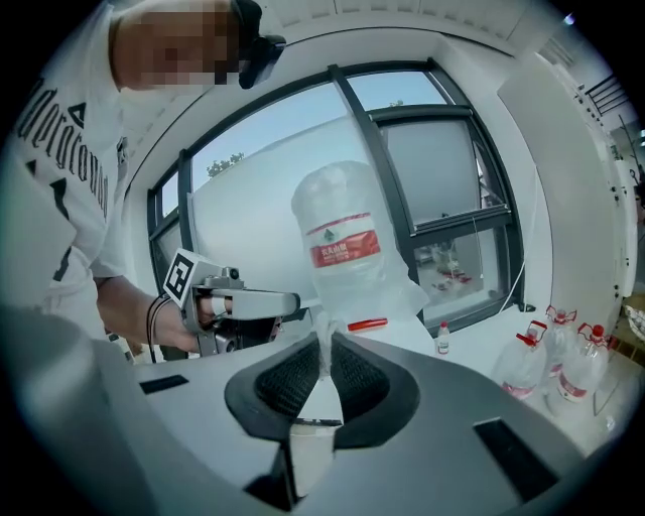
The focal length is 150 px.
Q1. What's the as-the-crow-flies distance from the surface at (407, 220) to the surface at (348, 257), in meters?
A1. 0.658

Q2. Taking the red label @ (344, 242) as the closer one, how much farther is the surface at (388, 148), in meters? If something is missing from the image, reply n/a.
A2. 0.495

